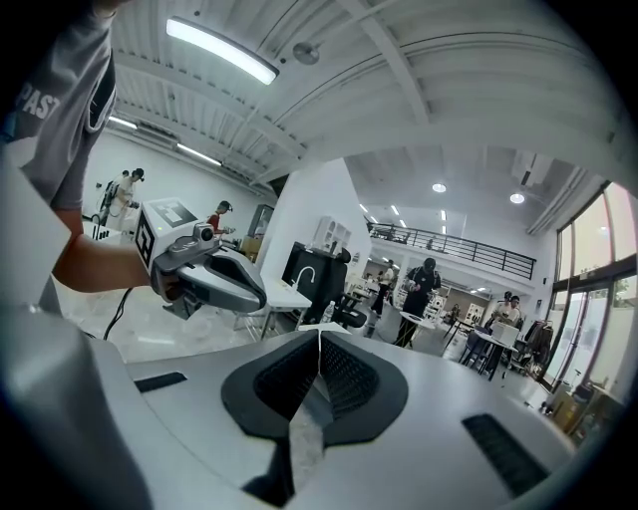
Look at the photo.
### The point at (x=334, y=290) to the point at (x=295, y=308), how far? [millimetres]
Roughly 522 mm in a straight line.

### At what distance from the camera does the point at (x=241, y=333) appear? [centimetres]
Somewhere near 161.6 cm.

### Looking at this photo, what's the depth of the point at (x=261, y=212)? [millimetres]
It's about 3234 mm away.

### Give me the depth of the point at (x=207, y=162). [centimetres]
Roughly 316.2 cm.

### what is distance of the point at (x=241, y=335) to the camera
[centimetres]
Approximately 158.5 cm.

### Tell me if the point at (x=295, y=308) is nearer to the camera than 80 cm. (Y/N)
N

